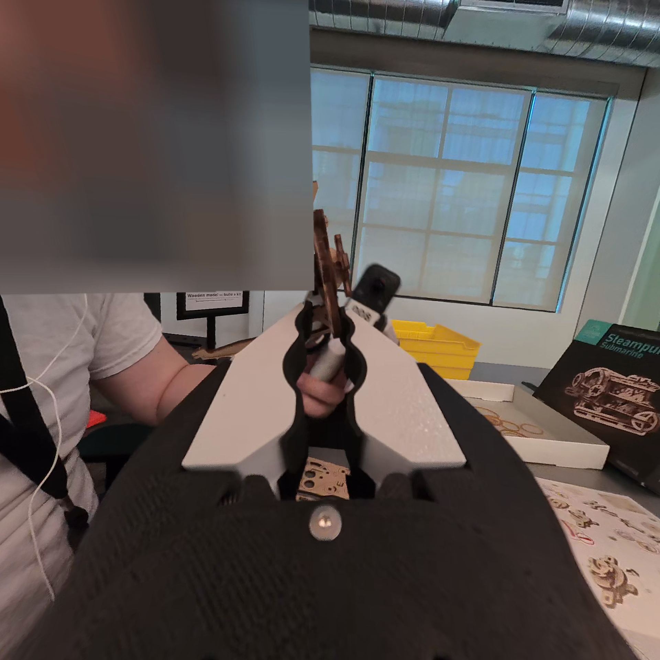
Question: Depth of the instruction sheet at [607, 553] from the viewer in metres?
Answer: about 0.213 metres

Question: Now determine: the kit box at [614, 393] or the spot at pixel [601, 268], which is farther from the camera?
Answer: the spot at pixel [601, 268]

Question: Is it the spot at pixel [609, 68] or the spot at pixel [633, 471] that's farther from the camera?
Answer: the spot at pixel [609, 68]

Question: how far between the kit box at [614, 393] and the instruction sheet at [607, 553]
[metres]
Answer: about 0.237 metres

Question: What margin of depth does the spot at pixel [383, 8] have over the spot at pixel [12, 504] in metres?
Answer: about 1.674 metres

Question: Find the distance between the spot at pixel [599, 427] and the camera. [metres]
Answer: about 0.361 metres

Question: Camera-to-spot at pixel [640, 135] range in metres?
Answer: about 2.537 metres

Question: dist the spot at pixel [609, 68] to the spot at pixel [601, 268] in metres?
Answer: about 1.756 metres

